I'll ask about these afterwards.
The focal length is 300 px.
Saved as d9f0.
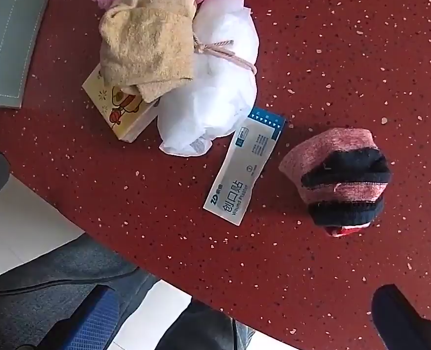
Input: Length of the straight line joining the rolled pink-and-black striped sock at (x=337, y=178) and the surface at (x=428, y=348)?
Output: Approximately 11.4 cm.
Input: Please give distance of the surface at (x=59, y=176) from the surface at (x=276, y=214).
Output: Approximately 22.2 cm.
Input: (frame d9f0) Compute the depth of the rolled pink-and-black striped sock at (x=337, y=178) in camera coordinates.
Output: Approximately 16.0 cm.
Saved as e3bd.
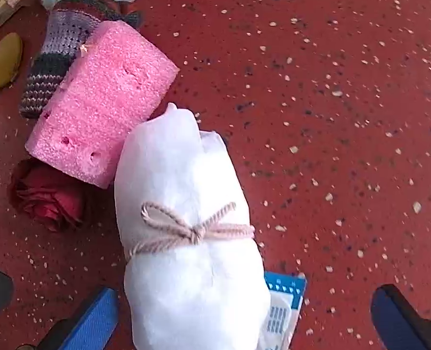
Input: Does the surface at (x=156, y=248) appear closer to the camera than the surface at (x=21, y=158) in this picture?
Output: Yes.
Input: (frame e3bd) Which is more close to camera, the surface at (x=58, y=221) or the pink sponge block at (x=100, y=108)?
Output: The pink sponge block at (x=100, y=108).
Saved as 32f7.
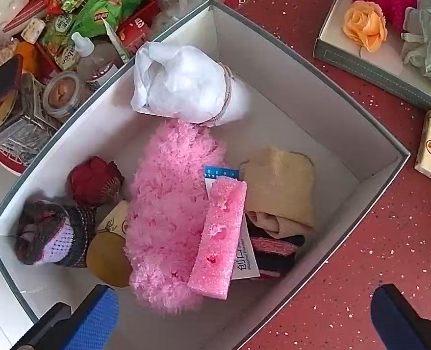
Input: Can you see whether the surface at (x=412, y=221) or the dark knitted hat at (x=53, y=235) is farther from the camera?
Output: The surface at (x=412, y=221).
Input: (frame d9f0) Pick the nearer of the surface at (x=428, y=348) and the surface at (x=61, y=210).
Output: The surface at (x=428, y=348).
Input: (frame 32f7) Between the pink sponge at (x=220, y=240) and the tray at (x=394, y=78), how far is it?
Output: Approximately 25.2 cm.
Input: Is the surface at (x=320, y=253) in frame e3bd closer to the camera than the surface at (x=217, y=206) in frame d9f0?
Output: Yes.
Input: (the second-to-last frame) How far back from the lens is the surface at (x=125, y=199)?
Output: Approximately 11.2 cm.
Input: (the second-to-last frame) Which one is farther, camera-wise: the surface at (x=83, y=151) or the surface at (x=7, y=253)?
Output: The surface at (x=7, y=253).
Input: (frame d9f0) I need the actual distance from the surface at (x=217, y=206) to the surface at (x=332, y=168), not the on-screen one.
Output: Approximately 9.8 cm.
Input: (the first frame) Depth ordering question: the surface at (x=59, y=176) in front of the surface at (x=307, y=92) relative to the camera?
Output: No.
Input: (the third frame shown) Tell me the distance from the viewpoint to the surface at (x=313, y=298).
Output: Approximately 25.7 cm.
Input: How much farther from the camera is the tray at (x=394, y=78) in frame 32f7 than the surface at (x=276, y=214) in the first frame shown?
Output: 4.1 cm.
